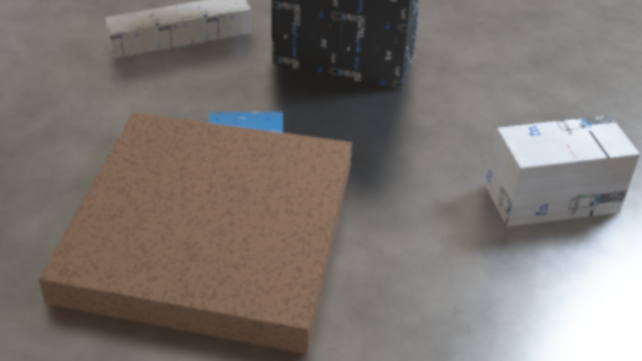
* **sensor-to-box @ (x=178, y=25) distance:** 1.065 metres
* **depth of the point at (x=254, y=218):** 0.816 metres
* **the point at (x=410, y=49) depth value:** 1.029 metres
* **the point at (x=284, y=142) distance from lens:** 0.900 metres
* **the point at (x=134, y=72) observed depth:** 1.043 metres
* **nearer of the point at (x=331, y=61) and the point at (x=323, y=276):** The point at (x=323, y=276)
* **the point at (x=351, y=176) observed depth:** 0.915 metres
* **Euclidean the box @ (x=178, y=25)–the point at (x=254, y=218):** 0.362 metres
